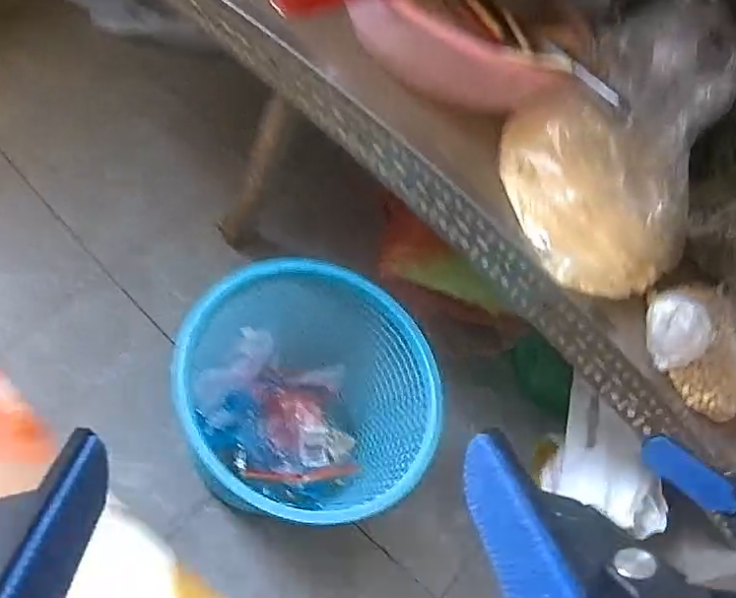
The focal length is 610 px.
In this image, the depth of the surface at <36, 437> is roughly 20.1 centimetres.
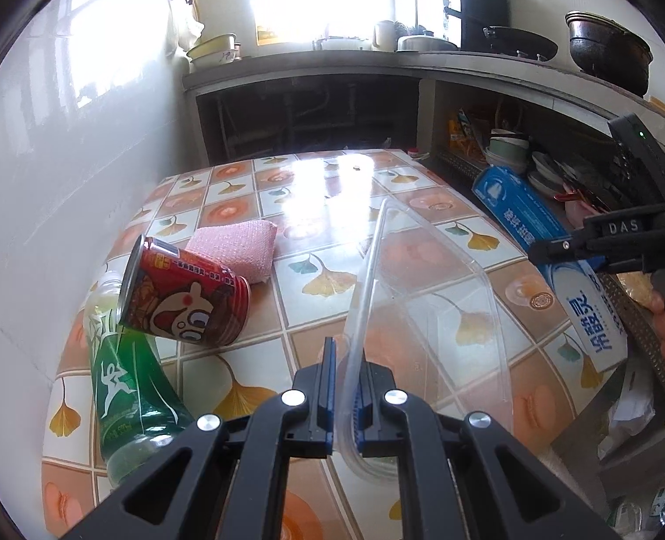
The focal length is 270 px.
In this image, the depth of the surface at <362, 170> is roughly 46.8 centimetres.
